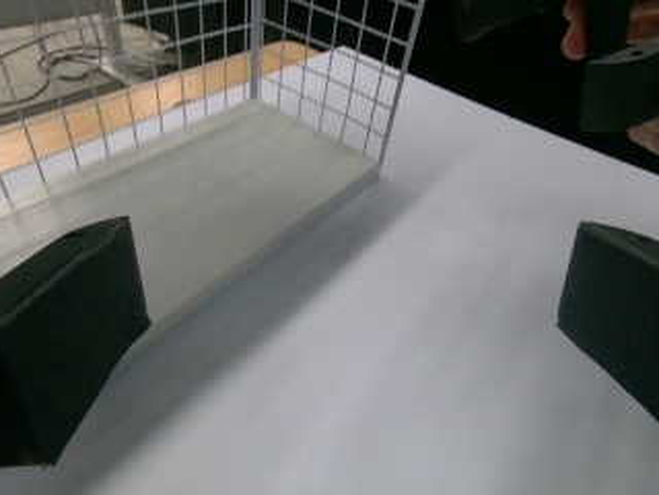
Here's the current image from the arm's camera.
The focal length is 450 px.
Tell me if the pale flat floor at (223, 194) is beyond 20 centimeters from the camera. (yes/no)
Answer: Yes.
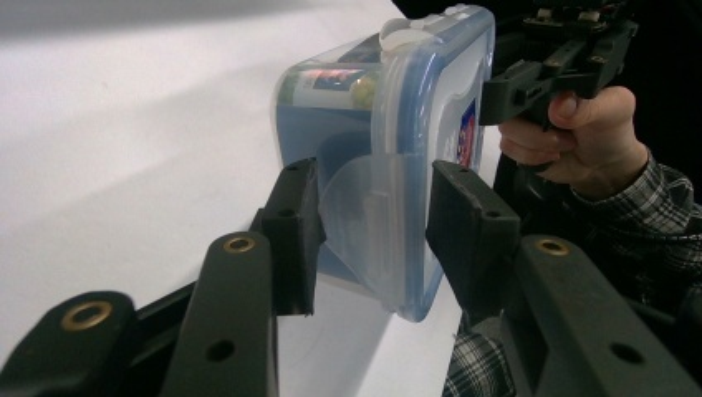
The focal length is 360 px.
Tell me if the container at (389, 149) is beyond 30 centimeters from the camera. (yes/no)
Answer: No.
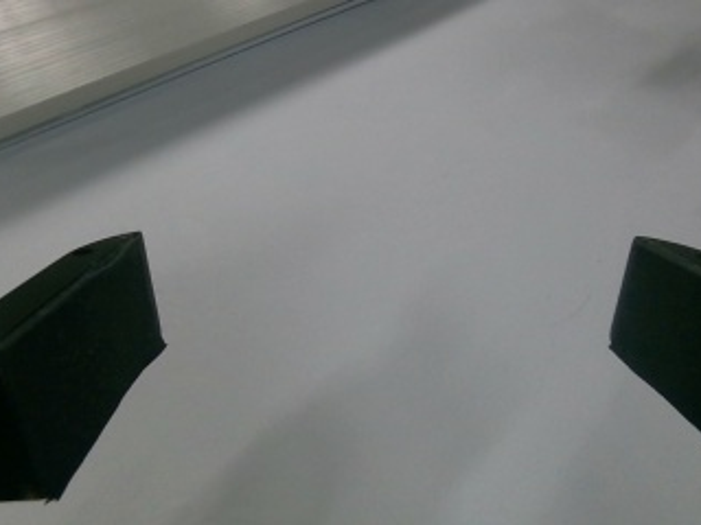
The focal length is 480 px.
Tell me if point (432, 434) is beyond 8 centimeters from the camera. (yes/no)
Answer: Yes.
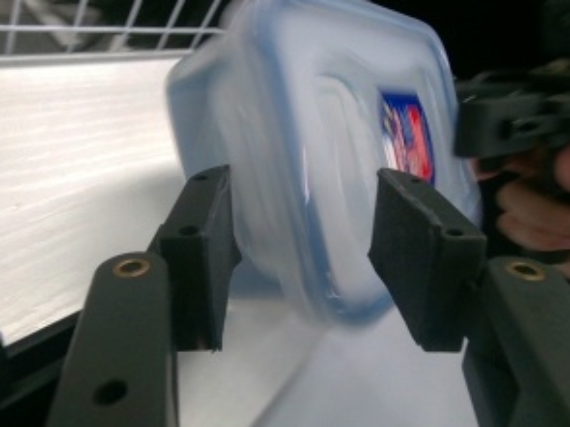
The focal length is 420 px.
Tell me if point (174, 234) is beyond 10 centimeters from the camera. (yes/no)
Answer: No.
